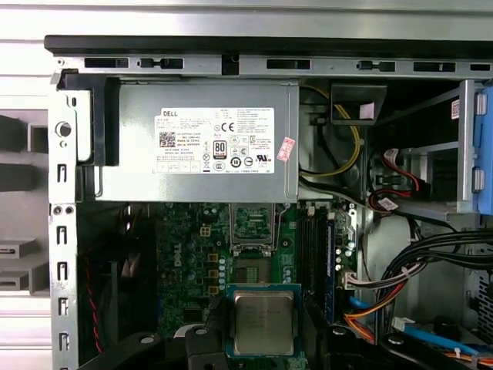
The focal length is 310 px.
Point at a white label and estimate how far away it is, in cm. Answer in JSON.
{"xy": [199, 140], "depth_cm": 19.8}
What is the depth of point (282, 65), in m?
0.188
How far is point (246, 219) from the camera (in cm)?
34.3
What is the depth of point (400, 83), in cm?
20.1
